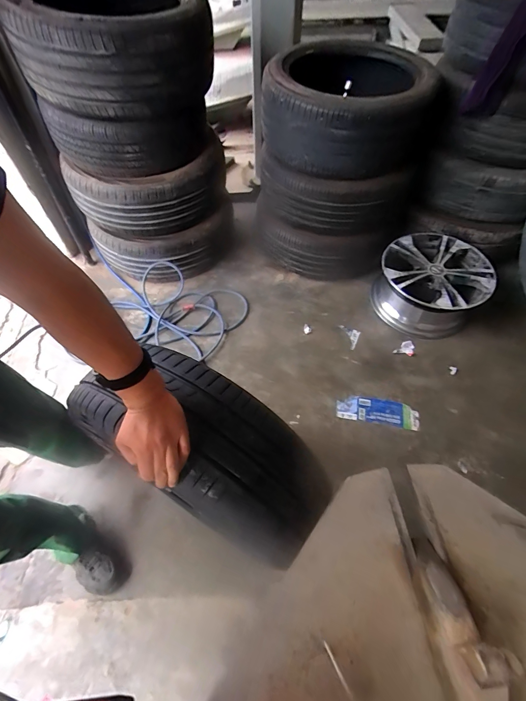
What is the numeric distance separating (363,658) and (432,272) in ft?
4.221

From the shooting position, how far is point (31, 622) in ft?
2.724

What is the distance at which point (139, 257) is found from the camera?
4.548ft

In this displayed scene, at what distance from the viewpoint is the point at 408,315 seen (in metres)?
1.347

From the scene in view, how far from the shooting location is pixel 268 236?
150.7 centimetres

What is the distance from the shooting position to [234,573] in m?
0.865

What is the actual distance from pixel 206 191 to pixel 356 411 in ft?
3.266

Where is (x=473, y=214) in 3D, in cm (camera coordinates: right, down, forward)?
(84.9, -54.1, 137.4)

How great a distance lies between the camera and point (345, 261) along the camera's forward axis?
54.89 inches

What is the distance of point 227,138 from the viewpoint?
6.854 ft

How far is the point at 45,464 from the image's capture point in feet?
3.482

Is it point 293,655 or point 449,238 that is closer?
point 293,655

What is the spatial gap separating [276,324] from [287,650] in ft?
3.757

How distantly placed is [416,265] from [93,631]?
160.0cm

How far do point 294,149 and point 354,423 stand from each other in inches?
39.00

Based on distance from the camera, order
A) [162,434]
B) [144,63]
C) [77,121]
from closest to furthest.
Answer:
1. [162,434]
2. [144,63]
3. [77,121]

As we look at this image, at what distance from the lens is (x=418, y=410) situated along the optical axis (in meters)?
1.188

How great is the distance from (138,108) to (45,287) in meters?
1.012

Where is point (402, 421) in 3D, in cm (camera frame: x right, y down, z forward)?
(49.8, 25.9, 117.3)

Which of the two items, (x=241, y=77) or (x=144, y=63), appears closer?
(x=144, y=63)

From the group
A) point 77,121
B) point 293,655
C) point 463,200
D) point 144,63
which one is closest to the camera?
point 293,655

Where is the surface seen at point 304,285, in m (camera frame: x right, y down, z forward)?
(0.184, -0.281, 1.477)

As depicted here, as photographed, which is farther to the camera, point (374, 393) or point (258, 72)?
point (258, 72)
